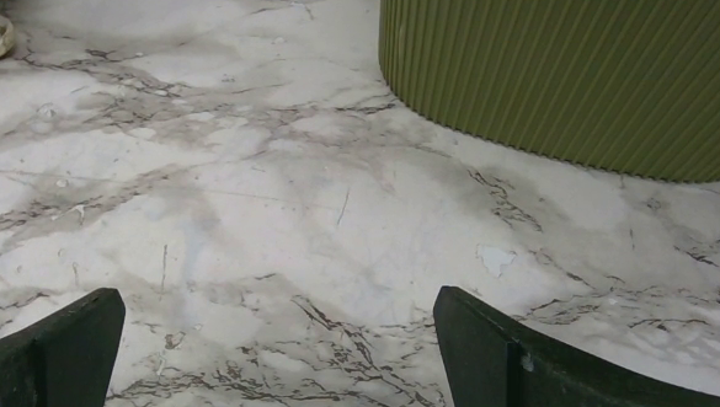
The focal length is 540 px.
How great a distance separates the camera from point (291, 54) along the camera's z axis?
301mm

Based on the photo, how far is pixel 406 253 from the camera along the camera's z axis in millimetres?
232

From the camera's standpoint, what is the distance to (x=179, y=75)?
11.31 inches

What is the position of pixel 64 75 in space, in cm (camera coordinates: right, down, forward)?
(-16.5, -7.2, 28.3)

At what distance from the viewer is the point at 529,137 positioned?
262 mm

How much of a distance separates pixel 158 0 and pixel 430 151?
197 millimetres

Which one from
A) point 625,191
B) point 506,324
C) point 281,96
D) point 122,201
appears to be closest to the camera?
point 506,324

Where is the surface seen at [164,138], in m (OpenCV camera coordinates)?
(-0.099, -0.033, 0.261)

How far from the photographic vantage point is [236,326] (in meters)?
0.21

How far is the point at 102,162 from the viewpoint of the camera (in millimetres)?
250

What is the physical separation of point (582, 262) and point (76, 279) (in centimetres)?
21.5

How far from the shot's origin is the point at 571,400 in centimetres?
7.8

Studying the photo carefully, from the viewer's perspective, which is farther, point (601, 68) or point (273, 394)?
point (601, 68)

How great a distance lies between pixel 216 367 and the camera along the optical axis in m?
0.20

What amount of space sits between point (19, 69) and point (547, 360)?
0.31 metres

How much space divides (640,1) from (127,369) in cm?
22.6

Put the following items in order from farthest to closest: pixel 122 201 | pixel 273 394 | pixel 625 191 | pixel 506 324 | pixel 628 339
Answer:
pixel 625 191
pixel 122 201
pixel 628 339
pixel 273 394
pixel 506 324

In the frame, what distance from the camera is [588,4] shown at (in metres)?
0.20

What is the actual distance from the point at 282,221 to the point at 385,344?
71 mm

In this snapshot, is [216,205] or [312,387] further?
[216,205]

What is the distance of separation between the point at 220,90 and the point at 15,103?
4.38 inches

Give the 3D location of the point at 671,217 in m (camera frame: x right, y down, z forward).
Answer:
(0.137, 0.006, 0.252)

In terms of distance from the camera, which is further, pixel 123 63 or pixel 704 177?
pixel 123 63
